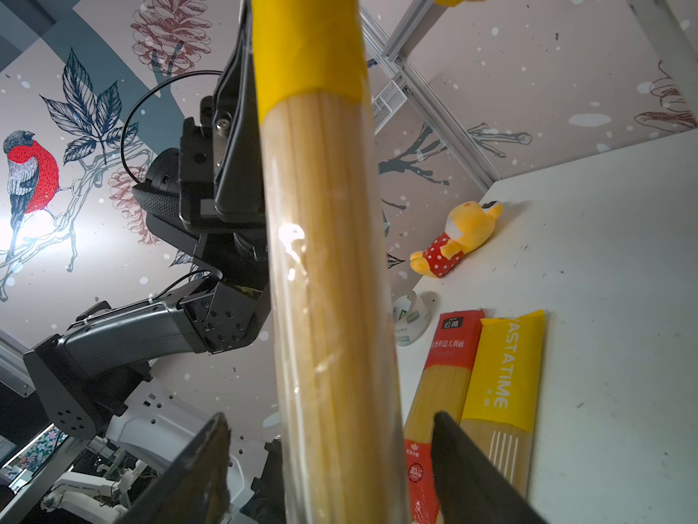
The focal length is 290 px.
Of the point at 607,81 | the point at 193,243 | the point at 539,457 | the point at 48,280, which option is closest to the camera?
the point at 193,243

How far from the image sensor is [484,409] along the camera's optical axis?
36.6 cm

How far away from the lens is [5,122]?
0.540 m

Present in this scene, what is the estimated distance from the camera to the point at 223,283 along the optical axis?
0.775 feet

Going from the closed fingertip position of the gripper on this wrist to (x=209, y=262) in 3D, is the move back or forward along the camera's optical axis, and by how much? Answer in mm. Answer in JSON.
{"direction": "forward", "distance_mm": 148}

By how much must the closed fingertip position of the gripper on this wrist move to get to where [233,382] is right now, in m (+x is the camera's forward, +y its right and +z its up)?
(0.606, -0.277, -0.225)

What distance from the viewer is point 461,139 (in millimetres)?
800

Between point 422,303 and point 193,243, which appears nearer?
point 193,243

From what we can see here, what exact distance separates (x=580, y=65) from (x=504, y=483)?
2.219ft

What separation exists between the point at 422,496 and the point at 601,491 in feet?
0.569

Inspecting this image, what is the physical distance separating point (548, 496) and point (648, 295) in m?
0.229

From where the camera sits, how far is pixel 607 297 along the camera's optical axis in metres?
0.376

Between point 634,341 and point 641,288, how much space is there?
67 mm

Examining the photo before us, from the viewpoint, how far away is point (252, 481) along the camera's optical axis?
0.368 m

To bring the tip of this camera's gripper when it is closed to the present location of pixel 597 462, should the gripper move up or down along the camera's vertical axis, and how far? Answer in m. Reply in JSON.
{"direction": "down", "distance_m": 0.121}

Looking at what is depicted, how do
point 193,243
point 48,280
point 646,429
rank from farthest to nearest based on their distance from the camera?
point 48,280 > point 646,429 > point 193,243

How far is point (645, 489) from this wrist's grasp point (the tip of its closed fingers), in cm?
31.3

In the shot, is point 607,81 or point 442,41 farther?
point 442,41

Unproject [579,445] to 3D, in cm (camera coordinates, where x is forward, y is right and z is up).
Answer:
(30.0, 22.1, -16.6)

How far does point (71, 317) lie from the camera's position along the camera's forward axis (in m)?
0.597

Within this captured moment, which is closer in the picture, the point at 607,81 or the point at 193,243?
the point at 193,243

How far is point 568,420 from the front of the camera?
320 mm

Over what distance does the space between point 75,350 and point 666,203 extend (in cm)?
72.0

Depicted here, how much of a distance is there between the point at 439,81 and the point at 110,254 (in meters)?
0.853

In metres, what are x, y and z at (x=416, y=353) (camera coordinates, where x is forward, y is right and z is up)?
(0.569, 0.126, -0.163)

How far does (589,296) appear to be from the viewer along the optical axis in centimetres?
39.3

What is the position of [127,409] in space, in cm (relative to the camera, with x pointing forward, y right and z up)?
(33.5, -26.5, -16.5)
